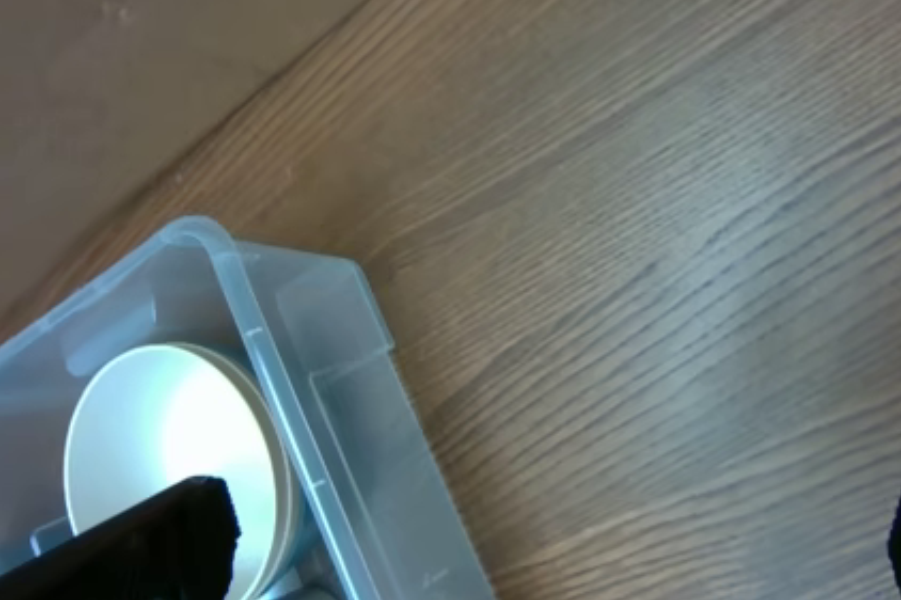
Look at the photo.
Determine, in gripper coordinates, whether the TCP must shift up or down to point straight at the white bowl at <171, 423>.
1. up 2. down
2
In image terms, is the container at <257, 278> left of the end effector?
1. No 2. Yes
2
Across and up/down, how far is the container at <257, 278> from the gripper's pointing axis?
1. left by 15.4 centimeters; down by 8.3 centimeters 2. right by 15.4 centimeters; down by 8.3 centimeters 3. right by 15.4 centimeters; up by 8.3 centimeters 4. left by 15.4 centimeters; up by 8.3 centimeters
1
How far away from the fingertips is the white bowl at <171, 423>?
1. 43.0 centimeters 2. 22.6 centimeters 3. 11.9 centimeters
1
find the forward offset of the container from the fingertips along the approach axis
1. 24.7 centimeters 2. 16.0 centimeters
1
